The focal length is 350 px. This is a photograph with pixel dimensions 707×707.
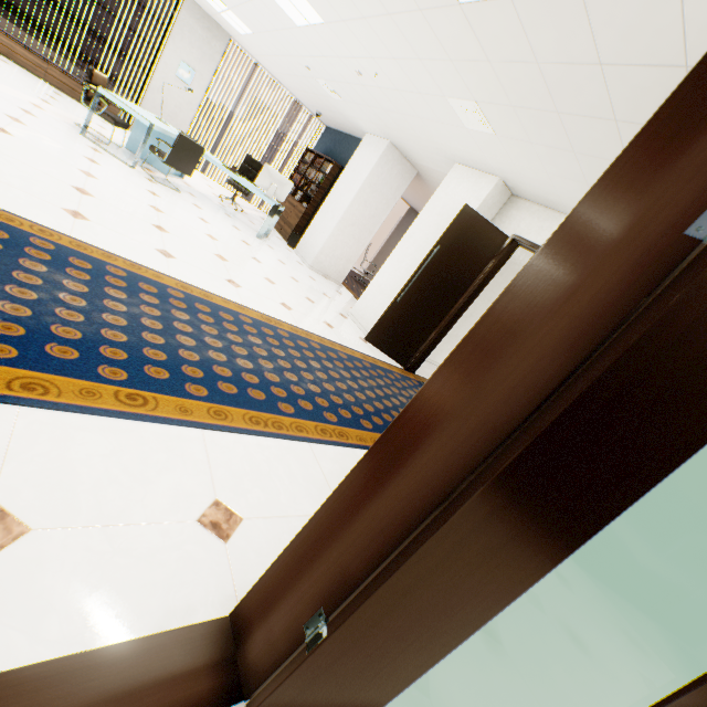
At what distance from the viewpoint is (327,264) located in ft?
26.3

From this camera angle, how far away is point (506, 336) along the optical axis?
0.83 m

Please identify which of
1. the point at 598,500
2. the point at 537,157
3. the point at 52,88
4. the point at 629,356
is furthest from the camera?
the point at 52,88

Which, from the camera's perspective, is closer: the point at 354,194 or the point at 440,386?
the point at 440,386

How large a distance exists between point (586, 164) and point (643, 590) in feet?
12.8

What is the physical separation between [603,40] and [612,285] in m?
2.38

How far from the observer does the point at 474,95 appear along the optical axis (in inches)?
138

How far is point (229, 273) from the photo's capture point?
4.30 metres

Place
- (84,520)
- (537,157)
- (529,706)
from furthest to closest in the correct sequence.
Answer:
(537,157) > (529,706) > (84,520)

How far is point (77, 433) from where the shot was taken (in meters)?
1.48

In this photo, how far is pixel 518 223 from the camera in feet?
16.4

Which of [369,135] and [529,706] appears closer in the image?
[529,706]

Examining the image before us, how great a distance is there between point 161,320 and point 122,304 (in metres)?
0.26

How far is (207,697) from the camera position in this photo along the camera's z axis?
1.05m

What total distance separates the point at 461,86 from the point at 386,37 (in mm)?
955

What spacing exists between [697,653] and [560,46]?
5585 mm

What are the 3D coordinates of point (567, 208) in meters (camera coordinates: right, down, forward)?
(2.65, -1.80, 4.39)

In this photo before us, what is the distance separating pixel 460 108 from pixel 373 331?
3033 mm

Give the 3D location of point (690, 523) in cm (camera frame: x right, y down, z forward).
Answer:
(294, 148, 308)

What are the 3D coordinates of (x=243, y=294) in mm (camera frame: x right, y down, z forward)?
(-1247, -671, 4012)

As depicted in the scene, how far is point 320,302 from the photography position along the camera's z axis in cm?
596

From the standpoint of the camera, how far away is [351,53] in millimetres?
4551

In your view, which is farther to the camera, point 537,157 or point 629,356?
point 537,157
